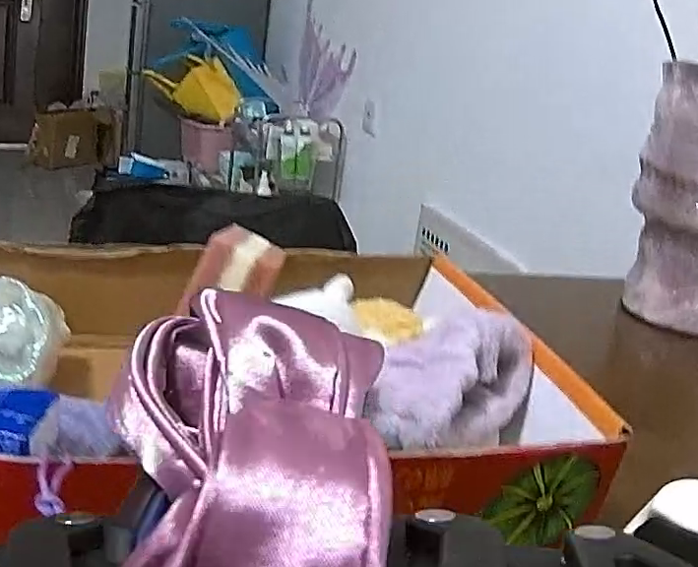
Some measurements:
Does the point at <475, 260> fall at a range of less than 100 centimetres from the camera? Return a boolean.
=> False
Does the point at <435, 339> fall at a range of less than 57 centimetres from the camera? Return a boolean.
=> True
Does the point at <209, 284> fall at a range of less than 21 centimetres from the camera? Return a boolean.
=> False
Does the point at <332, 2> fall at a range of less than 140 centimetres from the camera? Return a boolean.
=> False
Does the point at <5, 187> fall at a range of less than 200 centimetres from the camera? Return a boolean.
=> False
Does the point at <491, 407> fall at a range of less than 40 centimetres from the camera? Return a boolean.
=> True
